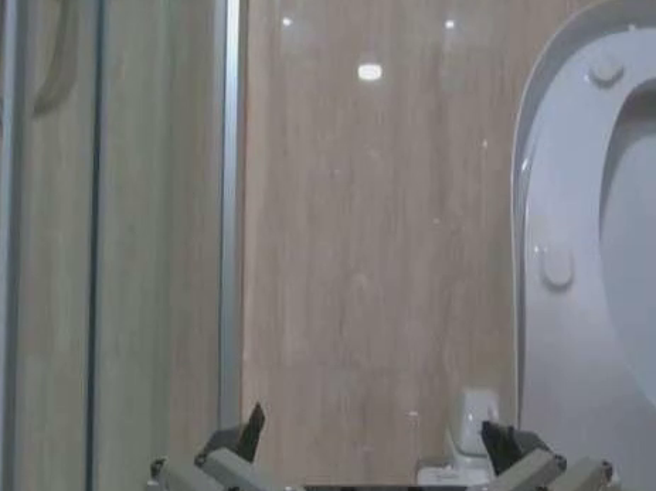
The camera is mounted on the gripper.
**Point x=289, y=442 is how far from the camera?**
The depth is 75.8 cm.

**Distance between point x=431, y=58 and point x=653, y=102 please**
It's about 38.4 cm.

**What distance is point x=88, y=228 from the camera at?**
I'd say 46.4 cm.

**Point x=431, y=58 farther than point x=653, y=102 by?**
By about 30.0 cm.

**What depth would a depth sensor at the camera report for point x=615, y=279?**
51.1 cm from the camera.

**Measure the straight-line distance from point x=88, y=228 to point x=289, y=442.**
Close to 42.7 cm.

